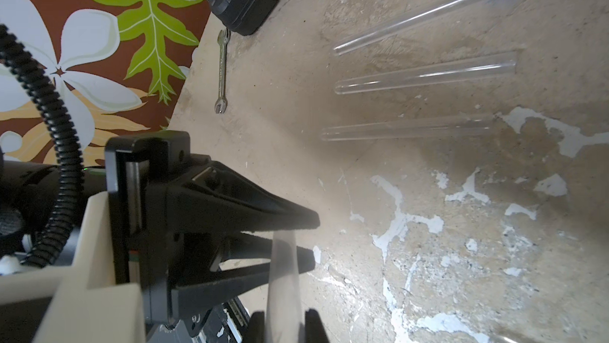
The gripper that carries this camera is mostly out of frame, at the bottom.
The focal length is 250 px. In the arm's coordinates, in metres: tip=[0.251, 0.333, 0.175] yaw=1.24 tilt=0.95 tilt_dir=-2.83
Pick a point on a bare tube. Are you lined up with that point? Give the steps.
Bare tube: pixel (492, 65)
Spot straight below the gripper: (282, 327)
Offset right in the image: about 0.081 m
Offset up in the image: about 0.154 m
Image right, in the arm's axes = (cos(yaw), sin(yaw)) = (cos(1.24), sin(1.24)) = (0.325, 0.946)
Image up, in the arm's axes = (-sin(yaw), cos(yaw)) = (-0.946, 0.325)
Move = offset right * image right + offset up * image up = 0.081 * (0.325, 0.946) + 0.154 * (-0.946, 0.325) = (-0.119, 0.127) m
Goal = tip + move = (0.251, 0.333) + (-0.119, 0.127) = (0.132, 0.460) m
Distance to move = sqrt((-0.119)^2 + 0.127^2) = 0.174 m
Lined up (within 0.02 m)? 0.174 >= 0.02, so no
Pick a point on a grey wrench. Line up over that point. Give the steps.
Grey wrench: pixel (220, 106)
Spot straight below the gripper: (282, 327)
Offset right in the image: about -0.266 m
Offset up in the image: about 0.248 m
Image right, in the arm's axes = (cos(yaw), sin(yaw)) = (cos(1.24), sin(1.24)) = (0.325, 0.946)
Image up, in the arm's axes = (-sin(yaw), cos(yaw)) = (-0.946, 0.325)
Move = offset right * image right + offset up * image up = -0.266 * (0.325, 0.946) + 0.248 * (-0.946, 0.325) = (-0.321, -0.171) m
Goal = tip + move = (0.251, 0.333) + (-0.321, -0.171) = (-0.070, 0.162) m
Distance to move = sqrt((-0.321)^2 + (-0.171)^2) = 0.364 m
Lined up already (within 0.02 m)? 0.364 >= 0.02, so no
